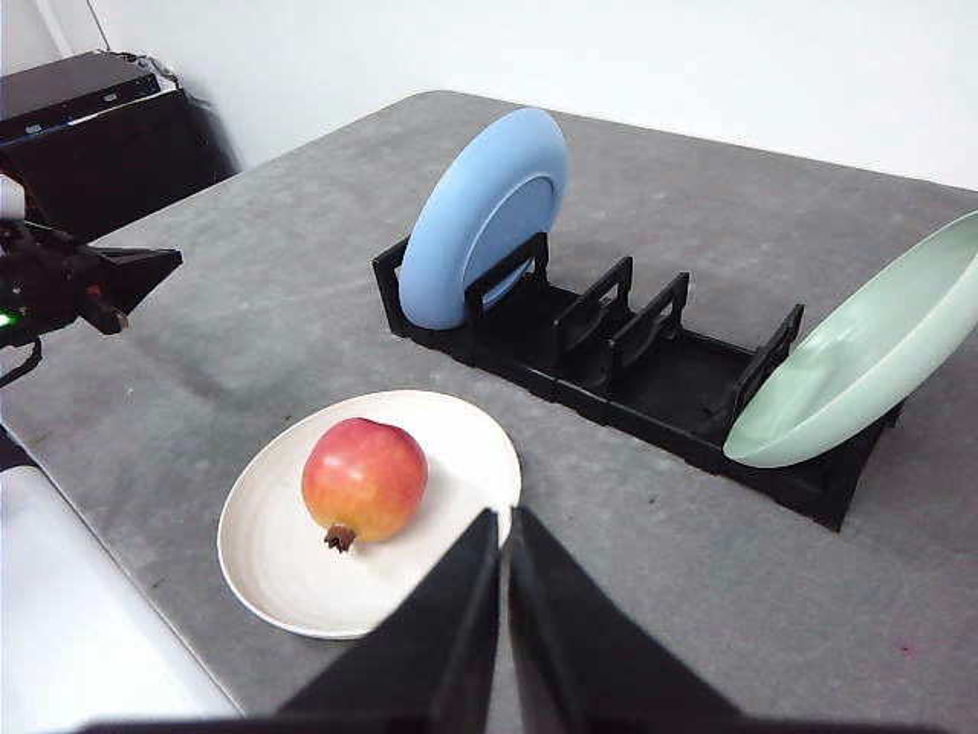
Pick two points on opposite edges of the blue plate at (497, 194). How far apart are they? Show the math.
True size ≈ 18.3 cm
Edges: (400, 303), (560, 132)
Size in pixels = sqrt((560 - 400)^2 + (303 - 132)^2) = 234 px
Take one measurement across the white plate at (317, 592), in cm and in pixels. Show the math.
True size ≈ 20.1 cm
Edges: (234, 592), (493, 421)
Size in pixels = sqrt((493 - 234)^2 + (592 - 421)^2) = 310 px
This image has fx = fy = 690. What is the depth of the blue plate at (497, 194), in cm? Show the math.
Distance = focal length * true size / size in pixels = 690 * 18.3 / 234 = 54.0 cm
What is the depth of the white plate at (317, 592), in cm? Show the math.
Distance = focal length * true size / size in pixels = 690 * 20.1 / 310 = 44.7 cm
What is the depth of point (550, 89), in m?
1.008
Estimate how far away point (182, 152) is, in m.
1.719
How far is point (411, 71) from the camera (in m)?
1.181
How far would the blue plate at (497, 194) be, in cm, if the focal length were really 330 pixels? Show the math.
Distance = focal length * true size / size in pixels = 330 * 18.3 / 234 = 25.8 cm
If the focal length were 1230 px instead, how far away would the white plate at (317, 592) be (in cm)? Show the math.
Distance = focal length * true size / size in pixels = 1230 * 20.1 / 310 = 79.8 cm
